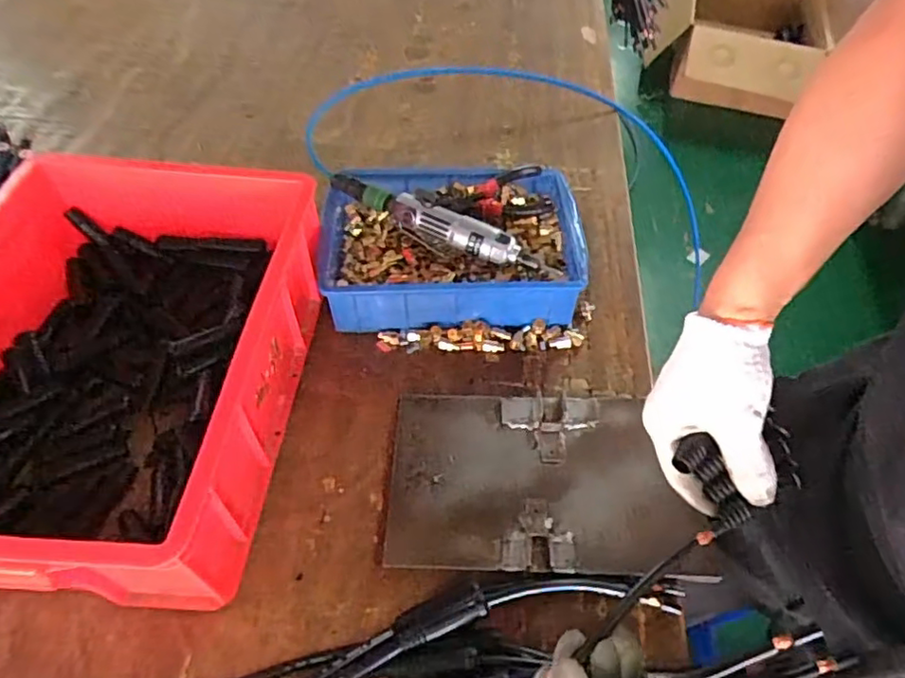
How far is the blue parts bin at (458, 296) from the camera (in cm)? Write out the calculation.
Edge pixels: (316, 252), (588, 245)
True size ≈ 32.4 cm
Size in the image = √((588 - 316)² + (252 - 245)²) = 272 px
Focal length ≈ 610 px
Distance from the camera = focal length · true size / size in the image = 610 · 32.4 / 272 = 72.7 cm
